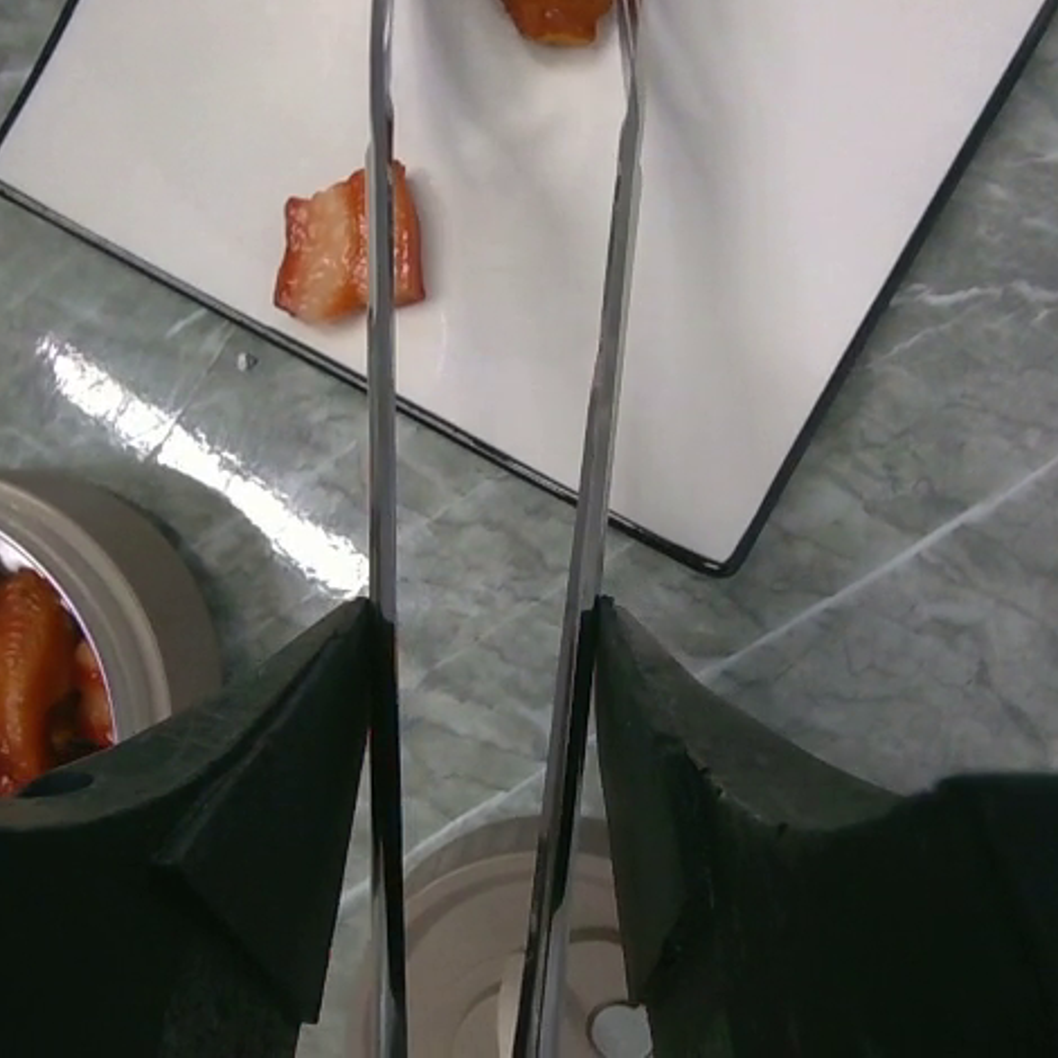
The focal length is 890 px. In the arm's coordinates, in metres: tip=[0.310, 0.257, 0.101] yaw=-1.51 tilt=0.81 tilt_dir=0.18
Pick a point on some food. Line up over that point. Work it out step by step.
Food: pixel (323, 282)
Where the gripper would land: (538, 558)
Gap right in the image ≈ -0.050 m
Gap up in the image ≈ 0.069 m
Image right, in the arm's axes = (cos(yaw), sin(yaw)) = (cos(-1.51), sin(-1.51)) = (0.061, -0.998)
Image up, in the arm's axes = (-sin(yaw), cos(yaw)) = (0.998, 0.061)
Move = gap right · image right + gap up · image up = -0.050 · (0.061, -0.998) + 0.069 · (0.998, 0.061) = (0.066, 0.054) m
New position = tip + move = (0.310, 0.257) + (0.066, 0.054) = (0.376, 0.311) m
Length of the move = √(0.066² + 0.054²) = 0.085 m
Lined up before the move (within 0.02 m)? 0.085 ≥ 0.02, so no
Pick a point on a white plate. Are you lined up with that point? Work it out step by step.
White plate: pixel (818, 106)
Where the gripper would land: (538, 558)
Gap right in the image ≈ 0.068 m
Gap up in the image ≈ 0.109 m
Image right, in the arm's axes = (cos(yaw), sin(yaw)) = (cos(-1.51), sin(-1.51)) = (0.061, -0.998)
Image up, in the arm's axes = (-sin(yaw), cos(yaw)) = (0.998, 0.061)
Move = gap right · image right + gap up · image up = 0.068 · (0.061, -0.998) + 0.109 · (0.998, 0.061) = (0.113, -0.061) m
New position = tip + move = (0.310, 0.257) + (0.113, -0.061) = (0.423, 0.196) m
Length of the move = √(0.113² + (-0.061)²) = 0.128 m
Lined up (within 0.02 m)? 0.128 ≥ 0.02, so no
